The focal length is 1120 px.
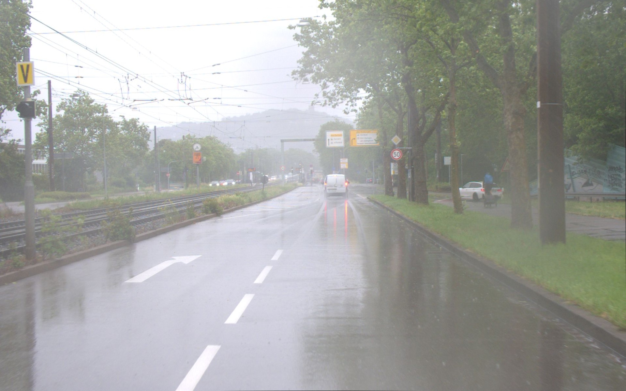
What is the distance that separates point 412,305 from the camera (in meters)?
59.9

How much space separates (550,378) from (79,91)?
1196 centimetres

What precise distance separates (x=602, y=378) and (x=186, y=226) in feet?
79.0

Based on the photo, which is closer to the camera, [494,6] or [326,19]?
[494,6]

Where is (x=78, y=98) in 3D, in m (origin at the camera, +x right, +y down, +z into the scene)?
(-3.89, -1.55, 18.73)

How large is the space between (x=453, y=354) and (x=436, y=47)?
127ft

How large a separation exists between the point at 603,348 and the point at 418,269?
51.0 metres

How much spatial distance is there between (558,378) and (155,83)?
468 inches

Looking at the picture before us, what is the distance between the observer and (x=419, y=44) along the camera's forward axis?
47582 millimetres

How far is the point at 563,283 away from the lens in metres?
13.4

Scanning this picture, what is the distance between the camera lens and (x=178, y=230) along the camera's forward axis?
30568mm

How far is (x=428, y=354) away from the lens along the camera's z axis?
9.36 meters

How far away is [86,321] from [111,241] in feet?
15.3

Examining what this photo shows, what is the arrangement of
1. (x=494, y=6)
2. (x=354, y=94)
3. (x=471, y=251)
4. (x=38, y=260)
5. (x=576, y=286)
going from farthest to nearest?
(x=354, y=94) → (x=494, y=6) → (x=471, y=251) → (x=38, y=260) → (x=576, y=286)

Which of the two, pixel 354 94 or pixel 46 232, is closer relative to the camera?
pixel 46 232

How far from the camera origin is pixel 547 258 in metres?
16.9

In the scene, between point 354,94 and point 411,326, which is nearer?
point 411,326

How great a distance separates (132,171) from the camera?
18986 millimetres

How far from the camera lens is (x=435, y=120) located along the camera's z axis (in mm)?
51094

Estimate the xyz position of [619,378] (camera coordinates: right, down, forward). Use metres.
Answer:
(2.45, 1.47, 8.85)

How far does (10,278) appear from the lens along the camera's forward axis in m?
15.5

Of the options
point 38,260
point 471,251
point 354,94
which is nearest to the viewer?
point 38,260

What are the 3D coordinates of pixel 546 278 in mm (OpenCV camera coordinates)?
(3018, 1107, 14314)
